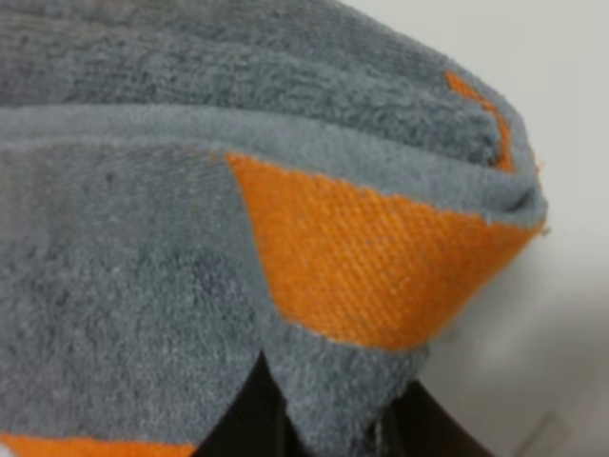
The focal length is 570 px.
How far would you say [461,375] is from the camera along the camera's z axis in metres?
0.156

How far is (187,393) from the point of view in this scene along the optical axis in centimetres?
15.9

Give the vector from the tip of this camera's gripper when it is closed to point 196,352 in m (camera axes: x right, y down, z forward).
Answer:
(-0.033, 0.002, 0.036)

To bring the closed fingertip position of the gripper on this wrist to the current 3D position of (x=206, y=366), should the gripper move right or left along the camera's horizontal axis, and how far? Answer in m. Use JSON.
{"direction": "left", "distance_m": 0.031}

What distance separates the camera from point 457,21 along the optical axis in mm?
131

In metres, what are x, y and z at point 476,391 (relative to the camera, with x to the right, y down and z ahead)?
(0.047, 0.043, 0.157)

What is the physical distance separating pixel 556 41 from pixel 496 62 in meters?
0.014

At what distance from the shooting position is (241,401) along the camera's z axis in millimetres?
91

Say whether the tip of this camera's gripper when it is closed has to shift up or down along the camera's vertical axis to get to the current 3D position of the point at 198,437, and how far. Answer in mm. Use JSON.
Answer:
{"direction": "down", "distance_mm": 27}

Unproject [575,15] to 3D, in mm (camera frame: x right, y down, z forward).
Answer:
(61, -49, 131)

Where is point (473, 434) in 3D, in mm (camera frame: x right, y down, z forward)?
(47, 56, 161)

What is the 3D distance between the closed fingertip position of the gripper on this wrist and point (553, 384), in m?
0.073

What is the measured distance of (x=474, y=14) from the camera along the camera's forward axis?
0.428 ft

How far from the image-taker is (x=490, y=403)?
158 mm

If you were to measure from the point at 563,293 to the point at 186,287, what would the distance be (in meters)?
0.097

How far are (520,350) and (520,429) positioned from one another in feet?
0.080

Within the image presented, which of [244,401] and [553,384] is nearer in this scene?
[244,401]

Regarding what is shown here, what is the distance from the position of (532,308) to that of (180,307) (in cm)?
9.2

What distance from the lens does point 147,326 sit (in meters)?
0.154

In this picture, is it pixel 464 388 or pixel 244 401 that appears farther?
pixel 464 388

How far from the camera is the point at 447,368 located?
0.155 m

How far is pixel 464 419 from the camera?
16.0 cm

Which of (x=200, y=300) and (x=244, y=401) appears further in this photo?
(x=200, y=300)

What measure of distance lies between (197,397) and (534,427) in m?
0.093
